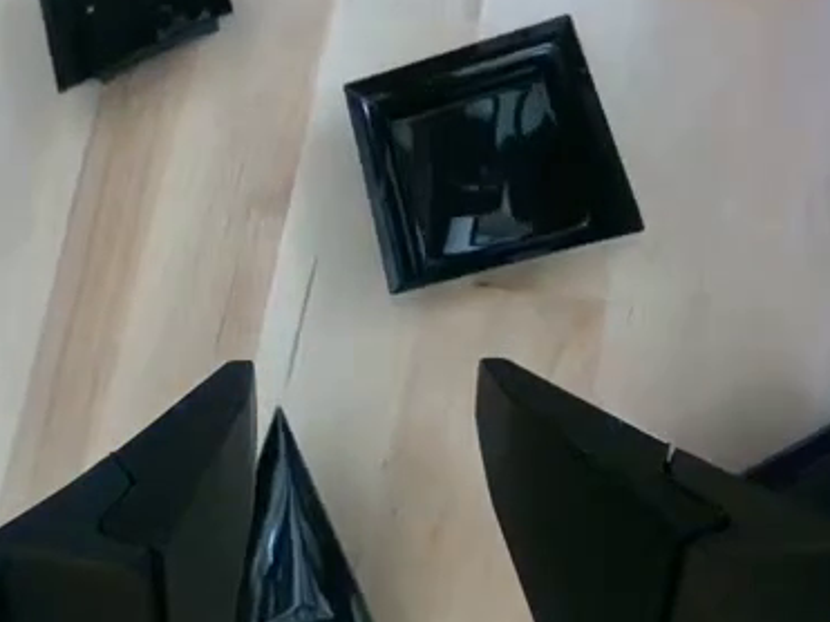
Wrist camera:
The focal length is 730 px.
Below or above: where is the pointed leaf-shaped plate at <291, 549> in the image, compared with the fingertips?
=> below
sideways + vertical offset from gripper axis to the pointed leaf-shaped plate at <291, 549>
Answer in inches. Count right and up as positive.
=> -0.6, -2.7
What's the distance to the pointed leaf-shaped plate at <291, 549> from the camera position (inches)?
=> 6.9
